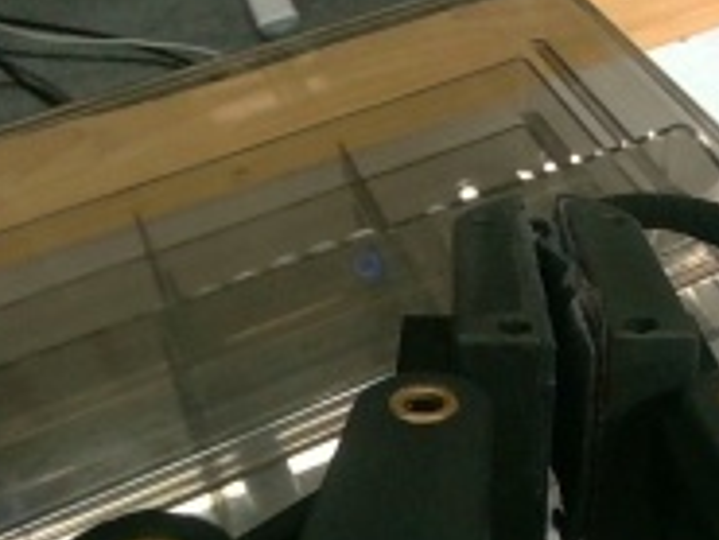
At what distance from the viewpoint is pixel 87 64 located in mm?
1473

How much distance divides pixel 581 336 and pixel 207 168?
213mm

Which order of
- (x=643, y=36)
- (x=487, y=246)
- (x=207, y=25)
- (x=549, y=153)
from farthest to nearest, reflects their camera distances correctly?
(x=207, y=25), (x=643, y=36), (x=549, y=153), (x=487, y=246)

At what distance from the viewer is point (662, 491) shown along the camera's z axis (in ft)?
0.259

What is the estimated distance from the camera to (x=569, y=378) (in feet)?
0.278

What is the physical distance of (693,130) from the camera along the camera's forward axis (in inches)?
8.37

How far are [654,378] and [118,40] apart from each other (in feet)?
5.060

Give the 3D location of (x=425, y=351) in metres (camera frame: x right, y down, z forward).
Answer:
(0.007, 0.009, 0.090)

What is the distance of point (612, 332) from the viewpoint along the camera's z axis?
7.7 centimetres

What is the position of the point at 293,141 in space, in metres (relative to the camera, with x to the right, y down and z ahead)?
(-0.021, -0.043, 0.285)

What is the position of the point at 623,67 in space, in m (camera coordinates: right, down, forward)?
(0.078, -0.059, 0.238)

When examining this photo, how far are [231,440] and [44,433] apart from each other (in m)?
0.047

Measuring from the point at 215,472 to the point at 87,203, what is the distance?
0.419 feet

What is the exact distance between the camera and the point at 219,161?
0.280 m

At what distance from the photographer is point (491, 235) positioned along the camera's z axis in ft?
0.337

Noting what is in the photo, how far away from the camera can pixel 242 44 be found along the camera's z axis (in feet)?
4.781

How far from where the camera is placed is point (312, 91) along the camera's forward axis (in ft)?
0.899

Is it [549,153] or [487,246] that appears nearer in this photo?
[487,246]

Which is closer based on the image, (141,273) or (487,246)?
(487,246)

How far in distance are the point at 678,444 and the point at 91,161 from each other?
0.225 m

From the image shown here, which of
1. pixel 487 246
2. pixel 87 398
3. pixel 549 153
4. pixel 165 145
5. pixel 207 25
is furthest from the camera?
pixel 207 25
